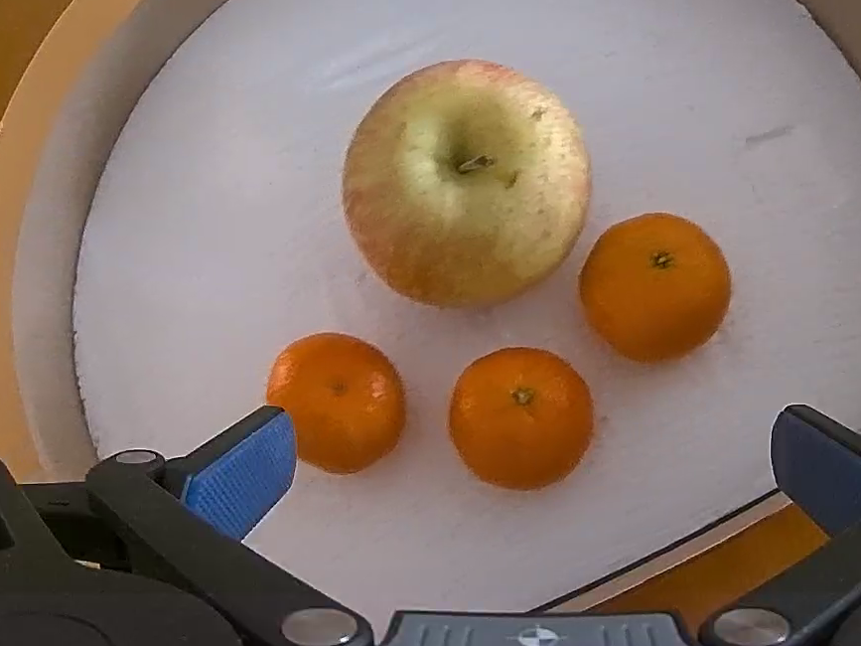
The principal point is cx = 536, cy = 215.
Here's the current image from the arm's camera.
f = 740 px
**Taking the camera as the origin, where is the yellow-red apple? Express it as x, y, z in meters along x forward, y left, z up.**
(0.207, 0.021, 0.016)

